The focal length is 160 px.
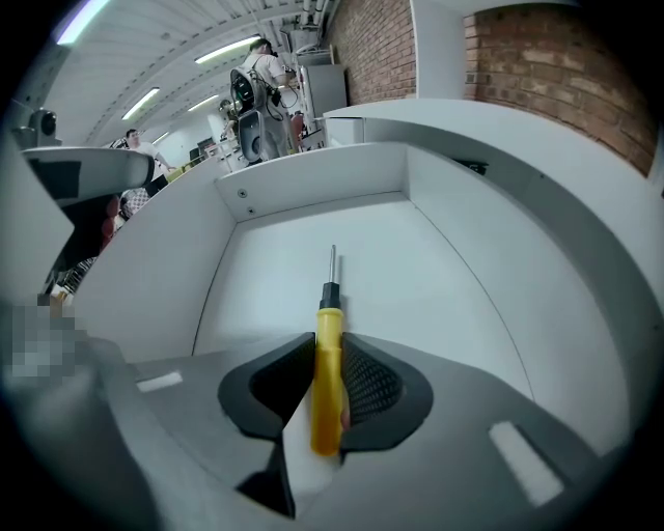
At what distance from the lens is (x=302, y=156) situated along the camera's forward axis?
185 mm

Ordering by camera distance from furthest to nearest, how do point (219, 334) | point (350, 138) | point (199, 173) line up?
point (350, 138), point (199, 173), point (219, 334)

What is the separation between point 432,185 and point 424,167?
26 mm

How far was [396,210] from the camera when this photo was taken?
0.207 m

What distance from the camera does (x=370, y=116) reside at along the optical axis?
131 mm

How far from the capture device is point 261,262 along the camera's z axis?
0.174m

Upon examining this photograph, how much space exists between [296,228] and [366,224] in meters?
0.093

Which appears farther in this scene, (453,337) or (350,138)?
(350,138)

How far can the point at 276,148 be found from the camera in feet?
4.476

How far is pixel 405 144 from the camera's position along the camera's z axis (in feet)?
0.604

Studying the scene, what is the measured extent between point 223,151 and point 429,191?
5.055 meters

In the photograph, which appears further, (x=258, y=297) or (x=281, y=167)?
(x=281, y=167)

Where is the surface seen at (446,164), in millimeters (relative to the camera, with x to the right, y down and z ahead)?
(121, -100, 127)

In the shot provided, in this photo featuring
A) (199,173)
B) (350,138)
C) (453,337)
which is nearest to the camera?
(453,337)

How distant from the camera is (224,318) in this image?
13.2 cm

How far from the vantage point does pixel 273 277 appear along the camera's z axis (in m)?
0.159

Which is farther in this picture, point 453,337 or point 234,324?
point 234,324

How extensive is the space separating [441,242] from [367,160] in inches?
5.88

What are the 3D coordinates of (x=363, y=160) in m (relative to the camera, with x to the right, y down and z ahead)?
(0.047, -0.143, 0.200)

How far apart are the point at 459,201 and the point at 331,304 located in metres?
0.160

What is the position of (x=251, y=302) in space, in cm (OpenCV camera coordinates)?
(-7.8, 4.1, 14.2)

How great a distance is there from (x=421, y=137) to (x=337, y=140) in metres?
0.230

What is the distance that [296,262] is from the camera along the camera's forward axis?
0.167m
